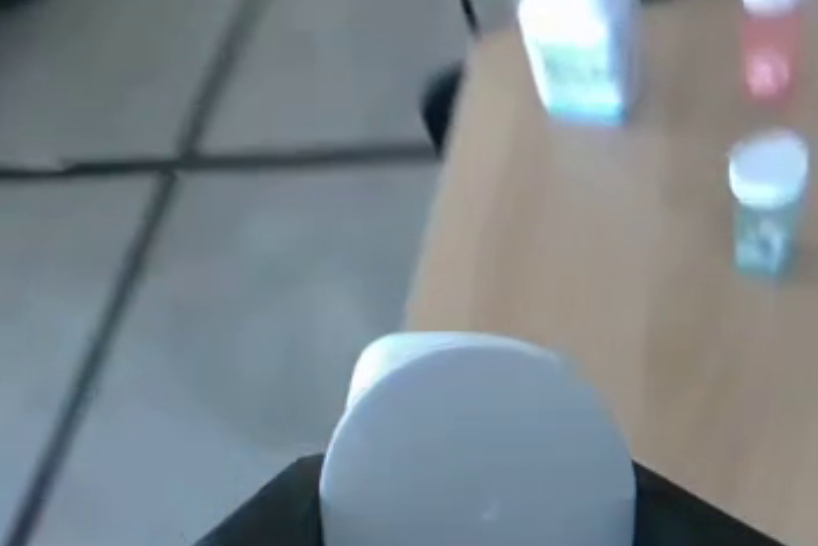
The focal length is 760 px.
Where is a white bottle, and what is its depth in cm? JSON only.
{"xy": [581, 1], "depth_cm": 32.6}
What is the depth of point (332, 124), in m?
1.847
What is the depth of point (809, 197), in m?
0.323
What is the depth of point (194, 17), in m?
2.271
